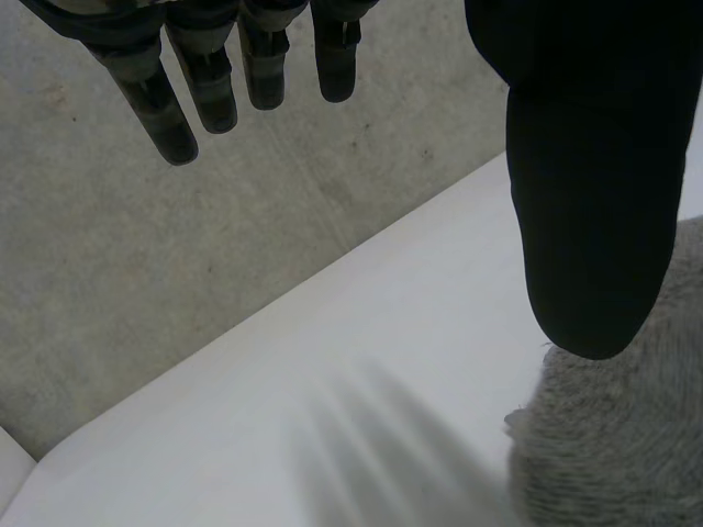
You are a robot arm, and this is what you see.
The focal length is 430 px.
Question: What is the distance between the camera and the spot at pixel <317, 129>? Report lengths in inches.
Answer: about 27.5 in

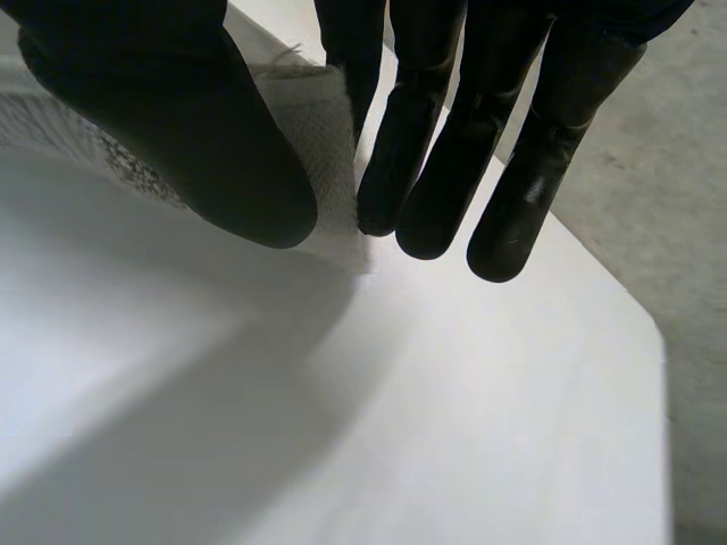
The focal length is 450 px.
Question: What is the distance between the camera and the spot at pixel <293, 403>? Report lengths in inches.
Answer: about 9.7 in

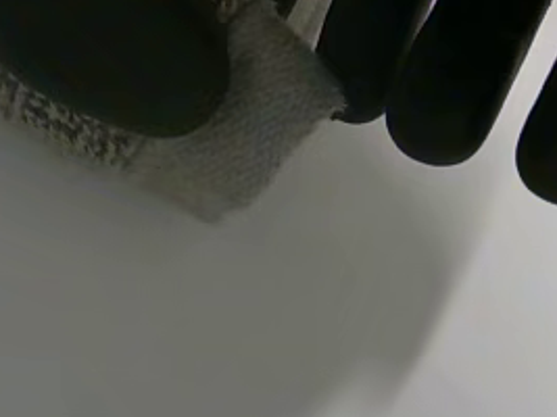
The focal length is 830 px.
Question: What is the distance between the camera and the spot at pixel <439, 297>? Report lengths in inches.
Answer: about 6.9 in

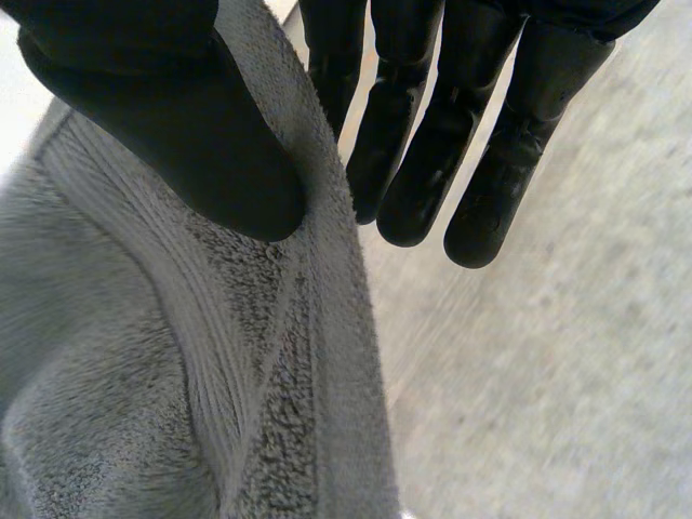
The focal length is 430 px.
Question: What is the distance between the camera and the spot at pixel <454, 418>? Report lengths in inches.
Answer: about 23.5 in

